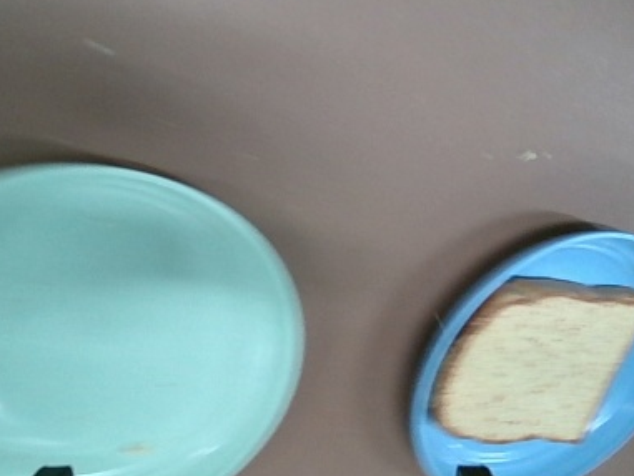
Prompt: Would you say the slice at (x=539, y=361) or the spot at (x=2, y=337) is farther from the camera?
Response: slice at (x=539, y=361)

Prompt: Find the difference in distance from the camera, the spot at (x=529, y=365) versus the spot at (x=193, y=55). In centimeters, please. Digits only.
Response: 11.5

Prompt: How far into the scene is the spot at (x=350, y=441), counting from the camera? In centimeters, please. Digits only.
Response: 39.7

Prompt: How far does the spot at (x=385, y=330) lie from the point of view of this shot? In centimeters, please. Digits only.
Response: 36.8

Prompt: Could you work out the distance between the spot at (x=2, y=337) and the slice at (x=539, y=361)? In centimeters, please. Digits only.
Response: 29.0

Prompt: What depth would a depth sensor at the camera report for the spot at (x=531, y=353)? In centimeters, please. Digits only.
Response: 37.6

